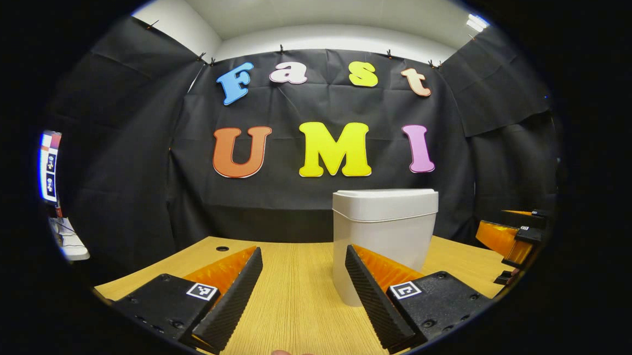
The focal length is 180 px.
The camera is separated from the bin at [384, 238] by 9.3 in.
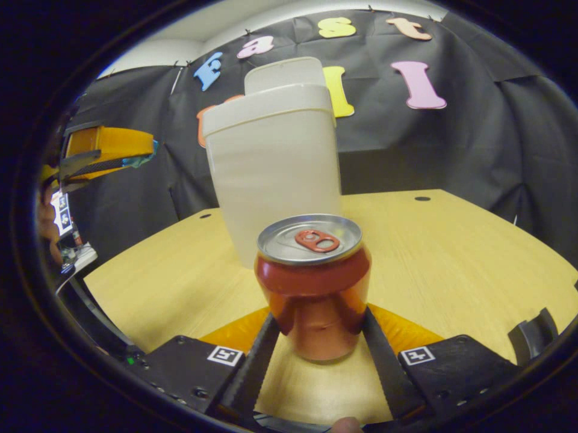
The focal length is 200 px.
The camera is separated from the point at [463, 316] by 4.2 in.
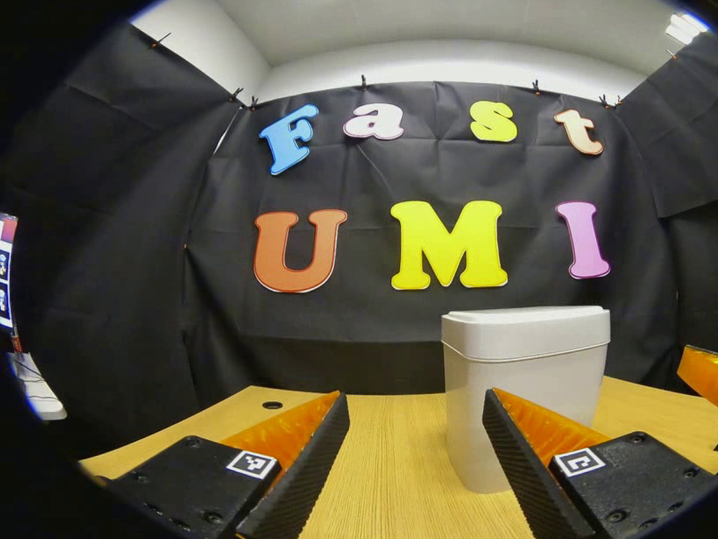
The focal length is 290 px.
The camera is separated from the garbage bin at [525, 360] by 8.2 in.
